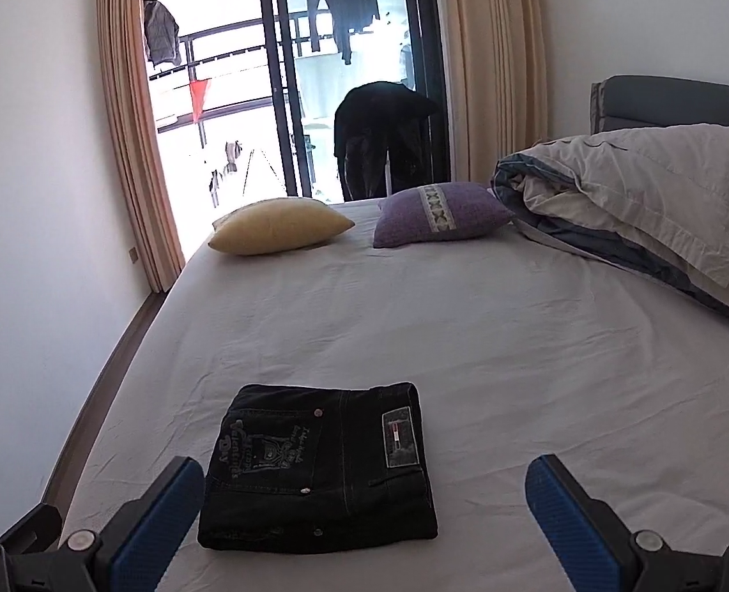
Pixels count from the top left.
> What's the distance between pixel <579, 160> and pixel <334, 345>? I need it in m.
0.988 m
> How much distance separates the camera from pixel <163, 65>? I need it in m.
2.728 m
> Depth check: which is nearer the camera, pixel <209, 576> or pixel <579, 160>?
pixel <209, 576>
> Depth of pixel <490, 451> from the viewer? I need it in m.
0.484 m
> Depth of pixel <103, 374> from the viewer? I need it in m.
2.011 m
> What distance separates pixel <579, 469> from the camera? I need it in m.
0.435 m
> So how far away from us is pixel <334, 345> in this picture? I need it in m.
0.751 m
